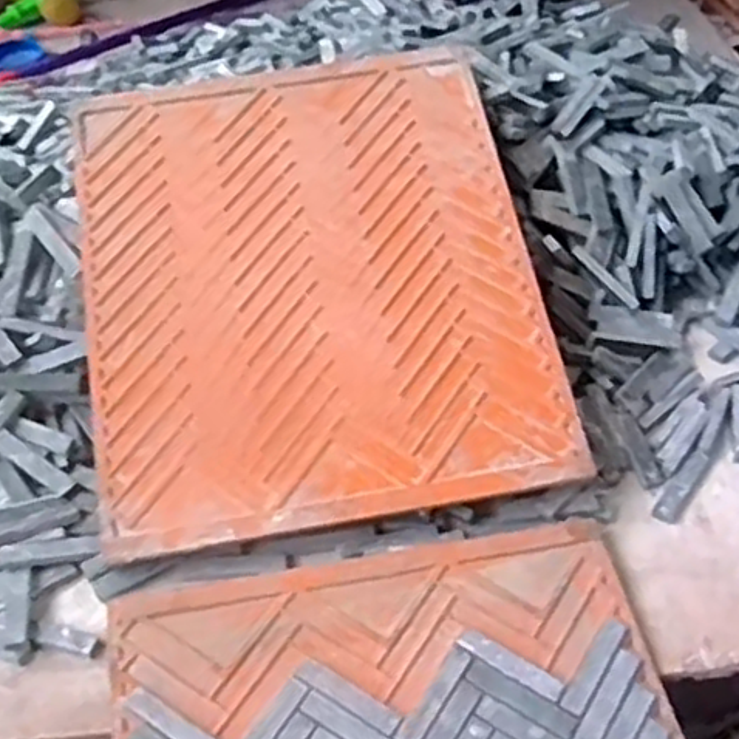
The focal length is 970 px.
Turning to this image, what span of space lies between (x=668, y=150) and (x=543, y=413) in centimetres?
27.2

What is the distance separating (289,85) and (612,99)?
0.24m

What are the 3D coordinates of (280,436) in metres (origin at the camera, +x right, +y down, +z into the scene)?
(-0.054, 0.042, 0.587)

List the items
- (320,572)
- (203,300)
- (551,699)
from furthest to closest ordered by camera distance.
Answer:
(203,300) > (320,572) > (551,699)

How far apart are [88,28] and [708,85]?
65.3 cm

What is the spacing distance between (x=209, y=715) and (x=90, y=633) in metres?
0.09

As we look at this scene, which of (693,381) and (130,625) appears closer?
(130,625)

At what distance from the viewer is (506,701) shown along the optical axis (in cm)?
51.0

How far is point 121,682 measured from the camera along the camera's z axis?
1.707ft

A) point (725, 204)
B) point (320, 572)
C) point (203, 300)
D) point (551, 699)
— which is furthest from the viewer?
point (725, 204)

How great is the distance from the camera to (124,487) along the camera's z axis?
1.899 feet

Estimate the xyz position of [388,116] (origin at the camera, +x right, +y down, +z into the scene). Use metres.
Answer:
(0.014, -0.178, 0.692)

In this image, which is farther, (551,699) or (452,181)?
(452,181)

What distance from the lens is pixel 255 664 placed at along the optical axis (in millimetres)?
528

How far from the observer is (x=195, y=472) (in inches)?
22.73

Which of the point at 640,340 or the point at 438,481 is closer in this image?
the point at 438,481

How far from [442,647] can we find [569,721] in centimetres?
7.8

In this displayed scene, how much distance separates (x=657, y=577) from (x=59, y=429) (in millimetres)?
390

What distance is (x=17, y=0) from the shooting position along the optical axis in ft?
3.55

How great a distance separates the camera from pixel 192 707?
1.679ft

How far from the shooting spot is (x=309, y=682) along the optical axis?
20.32 inches

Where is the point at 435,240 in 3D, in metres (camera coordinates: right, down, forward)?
(0.044, -0.086, 0.651)

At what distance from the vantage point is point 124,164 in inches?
26.78
